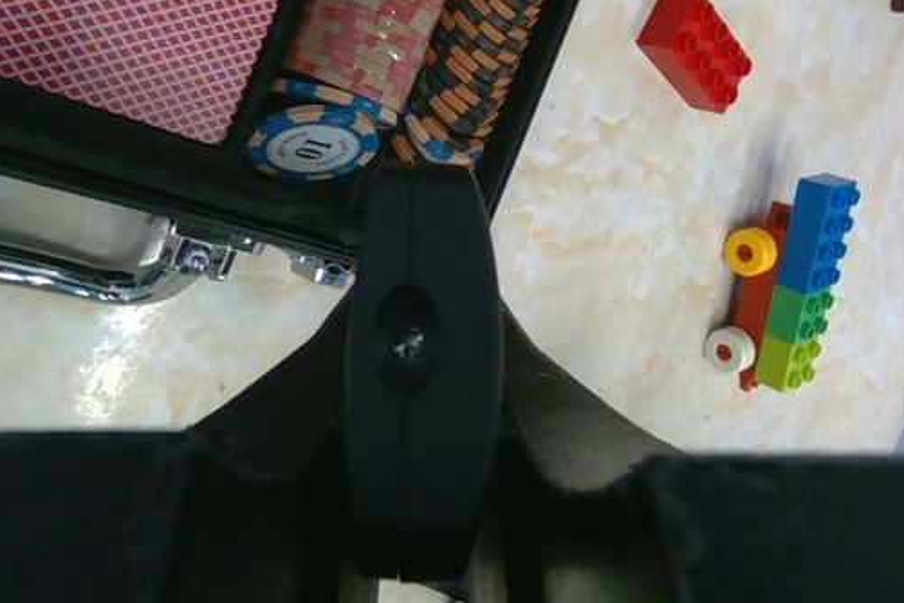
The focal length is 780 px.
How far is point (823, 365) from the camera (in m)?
0.610
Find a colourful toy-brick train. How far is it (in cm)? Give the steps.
Location: (785, 253)
Edges: (751, 389), (802, 180)
Span in the image = √((802 − 751)² + (389 − 180)²) = 215 px
Physical span ≈ 13.1 cm
Depth = focal length × physical span ÷ span in the image = 780 × 13.1 ÷ 215 = 47.5 cm
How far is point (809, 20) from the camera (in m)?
0.455
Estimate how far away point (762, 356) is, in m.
0.465
